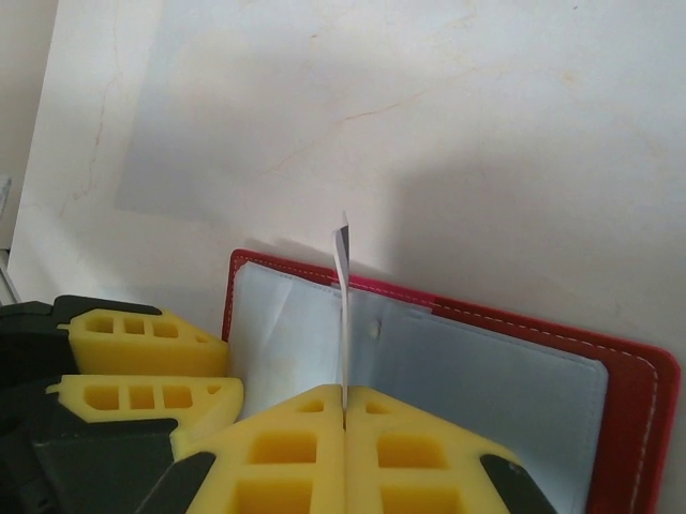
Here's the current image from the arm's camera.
From the viewpoint of this photo, pixel (592, 78) is 0.107 metres away.
The camera sees pixel (375, 93) at a depth of 0.152 metres.
Of pixel (45, 100) and pixel (463, 80), the one farther from the camera is pixel (45, 100).
The camera sees pixel (665, 393) at a depth of 0.091 metres.
From where the picture was taken, pixel (116, 265) is about 0.286 metres away.
The estimated distance from pixel (375, 93) to pixel (665, 393) is 0.123 metres.
In camera coordinates, pixel (518, 383) has a depth of 0.108 metres.
